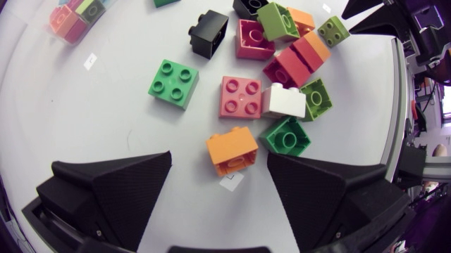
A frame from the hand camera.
estimated depth of the white brick near 285,102 - 11.2 cm
the red brick near 241,96 depth from viewpoint - 12.0 cm
the red brick near 241,96 real width - 3.2 cm
the orange brick near 232,150 distance to camera - 10.2 cm
the small white sticker distance to camera - 13.2 cm
